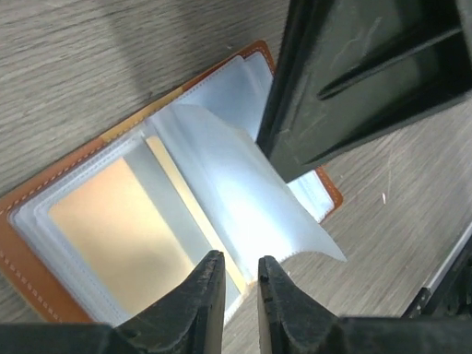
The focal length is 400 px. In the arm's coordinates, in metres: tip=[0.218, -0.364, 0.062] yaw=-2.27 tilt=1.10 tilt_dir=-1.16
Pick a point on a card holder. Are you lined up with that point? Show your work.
Card holder: at (52, 259)
Where the gripper would land if lowered vertically: (176, 255)
Offset right in the image ≈ -0.057 m
Offset up in the image ≈ 0.001 m
Image right, in the arm's axes = (cos(yaw), sin(yaw)) = (cos(-2.27), sin(-2.27)) = (-0.644, -0.765)
Image up, in the arm's axes = (-sin(yaw), cos(yaw)) = (0.765, -0.644)
Move = offset right × image right + offset up × image up = -0.057 × (-0.644, -0.765) + 0.001 × (0.765, -0.644) = (0.037, 0.043) m
New position = tip + move = (0.218, -0.364) + (0.037, 0.043) = (0.255, -0.321) m
Distance to move = √(0.037² + 0.043²) = 0.057 m
Lined up (within 0.02 m)? 0.057 ≥ 0.02, so no
